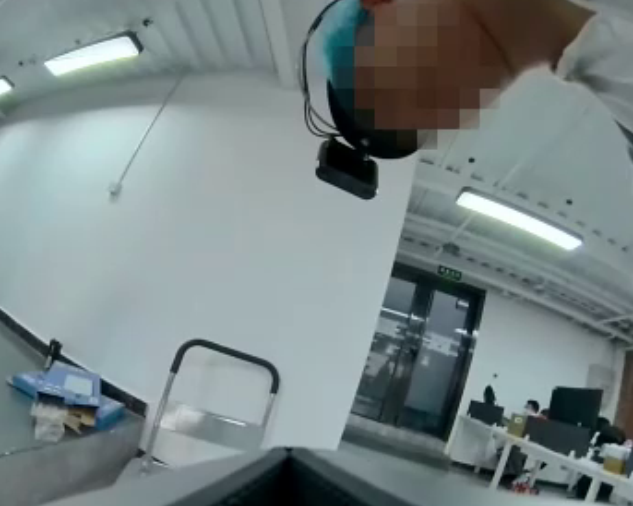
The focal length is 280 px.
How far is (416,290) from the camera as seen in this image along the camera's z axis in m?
4.187

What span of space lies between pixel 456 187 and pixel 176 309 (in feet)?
8.044

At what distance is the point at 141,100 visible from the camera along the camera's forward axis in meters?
2.009

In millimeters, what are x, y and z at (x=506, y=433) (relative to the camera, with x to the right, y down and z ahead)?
(2067, 1784, 2250)

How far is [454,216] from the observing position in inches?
122.82

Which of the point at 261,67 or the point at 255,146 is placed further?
the point at 261,67

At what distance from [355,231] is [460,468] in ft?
11.797

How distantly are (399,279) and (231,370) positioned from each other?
11.321ft

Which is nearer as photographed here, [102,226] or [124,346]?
[124,346]

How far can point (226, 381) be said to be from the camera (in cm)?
124.7

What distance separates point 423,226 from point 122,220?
9.842 ft

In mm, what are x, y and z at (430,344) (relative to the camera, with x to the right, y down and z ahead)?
(1748, 1323, 3902)

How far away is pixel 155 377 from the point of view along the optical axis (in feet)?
4.141

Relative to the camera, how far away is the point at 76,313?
55.40 inches

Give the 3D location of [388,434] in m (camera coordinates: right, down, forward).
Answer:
(0.986, 2.318, 3.079)

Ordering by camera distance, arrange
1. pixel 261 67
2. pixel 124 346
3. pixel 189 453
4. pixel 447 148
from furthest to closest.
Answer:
1. pixel 447 148
2. pixel 261 67
3. pixel 124 346
4. pixel 189 453

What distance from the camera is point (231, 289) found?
1.426 m

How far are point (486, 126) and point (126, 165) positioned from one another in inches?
102.61

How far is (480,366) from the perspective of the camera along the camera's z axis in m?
3.660

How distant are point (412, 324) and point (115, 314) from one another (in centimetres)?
379.9

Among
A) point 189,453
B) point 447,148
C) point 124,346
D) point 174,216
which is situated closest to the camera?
point 189,453

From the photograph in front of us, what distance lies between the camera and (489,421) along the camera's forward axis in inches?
104.39

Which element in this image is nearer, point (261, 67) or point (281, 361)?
point (281, 361)
